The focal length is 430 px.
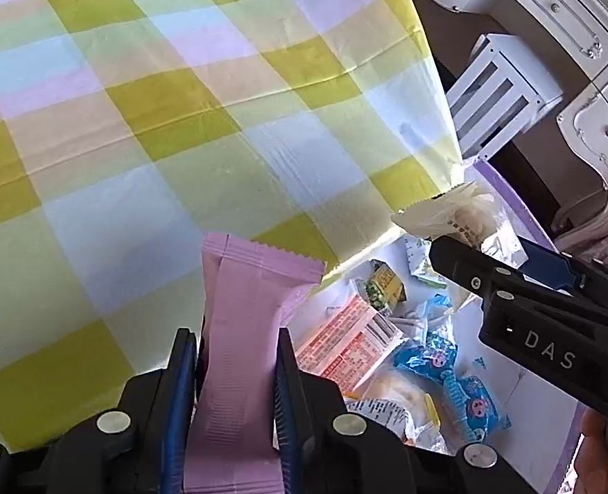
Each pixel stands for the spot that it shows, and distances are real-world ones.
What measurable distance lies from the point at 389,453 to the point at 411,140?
0.853ft

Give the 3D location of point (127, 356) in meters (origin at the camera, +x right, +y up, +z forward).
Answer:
(-0.065, -0.042, 0.147)

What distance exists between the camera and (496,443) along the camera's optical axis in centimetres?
35.9

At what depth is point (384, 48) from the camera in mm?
289

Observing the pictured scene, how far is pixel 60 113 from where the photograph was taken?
179 mm

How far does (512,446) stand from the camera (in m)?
0.35

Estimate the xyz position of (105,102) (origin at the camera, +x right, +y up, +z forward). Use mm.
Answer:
(-100, 75, 194)

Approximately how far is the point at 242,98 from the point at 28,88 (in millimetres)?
122

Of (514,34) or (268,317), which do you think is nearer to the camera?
(268,317)

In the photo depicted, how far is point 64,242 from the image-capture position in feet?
0.51

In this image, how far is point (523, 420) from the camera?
376 mm

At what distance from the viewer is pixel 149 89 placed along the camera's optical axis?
0.692 ft

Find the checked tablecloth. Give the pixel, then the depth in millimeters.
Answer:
(108, 6), 229 millimeters

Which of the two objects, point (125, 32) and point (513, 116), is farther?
point (513, 116)

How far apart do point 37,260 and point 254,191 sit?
108mm

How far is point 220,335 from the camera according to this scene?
10.9 centimetres

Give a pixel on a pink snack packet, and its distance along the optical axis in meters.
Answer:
(243, 332), 0.111 meters

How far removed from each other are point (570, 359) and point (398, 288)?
0.27m

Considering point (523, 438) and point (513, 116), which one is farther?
point (513, 116)
